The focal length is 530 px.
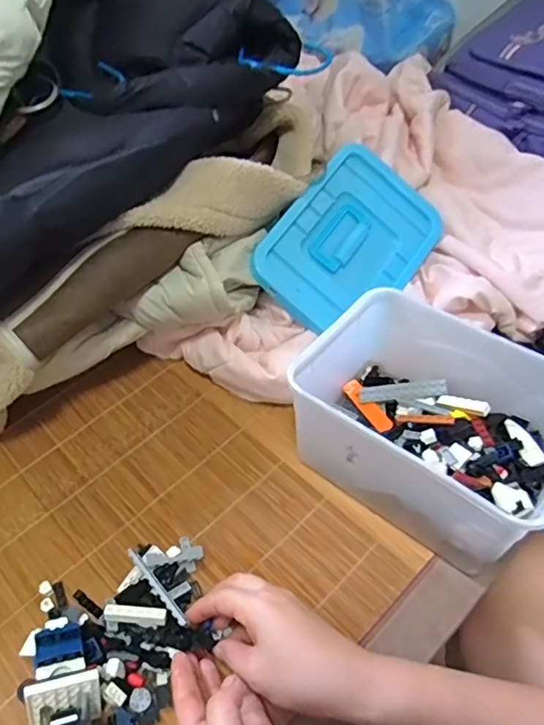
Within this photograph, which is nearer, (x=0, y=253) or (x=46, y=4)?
(x=0, y=253)

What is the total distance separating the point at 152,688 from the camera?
1.203ft

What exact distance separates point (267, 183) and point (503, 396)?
11.74 inches

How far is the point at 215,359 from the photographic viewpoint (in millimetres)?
535

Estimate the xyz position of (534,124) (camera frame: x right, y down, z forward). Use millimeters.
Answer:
(307, -278, 679)

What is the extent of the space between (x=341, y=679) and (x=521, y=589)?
0.200 m

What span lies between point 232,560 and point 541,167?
1.787 feet

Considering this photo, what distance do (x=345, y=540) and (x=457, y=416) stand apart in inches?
5.69

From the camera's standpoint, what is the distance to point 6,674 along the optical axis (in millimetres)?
379

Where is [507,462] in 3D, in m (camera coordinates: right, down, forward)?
(0.186, 0.081, 0.428)

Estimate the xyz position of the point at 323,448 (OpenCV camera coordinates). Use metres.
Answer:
(0.044, 0.076, 0.459)

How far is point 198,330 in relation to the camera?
559mm

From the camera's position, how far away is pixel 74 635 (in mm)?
362

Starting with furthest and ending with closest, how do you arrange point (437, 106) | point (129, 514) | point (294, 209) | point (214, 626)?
1. point (437, 106)
2. point (294, 209)
3. point (129, 514)
4. point (214, 626)

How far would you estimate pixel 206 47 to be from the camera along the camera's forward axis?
1.908ft

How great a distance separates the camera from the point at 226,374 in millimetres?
534

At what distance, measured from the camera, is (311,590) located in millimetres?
418

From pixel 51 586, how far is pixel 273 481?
21.3 cm

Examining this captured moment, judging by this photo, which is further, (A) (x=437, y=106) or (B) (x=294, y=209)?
(A) (x=437, y=106)

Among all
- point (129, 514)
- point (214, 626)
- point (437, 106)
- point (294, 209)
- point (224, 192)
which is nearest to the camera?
point (214, 626)

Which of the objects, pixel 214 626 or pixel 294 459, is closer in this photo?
pixel 214 626

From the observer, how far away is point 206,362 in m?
0.546

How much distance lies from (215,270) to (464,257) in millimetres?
285
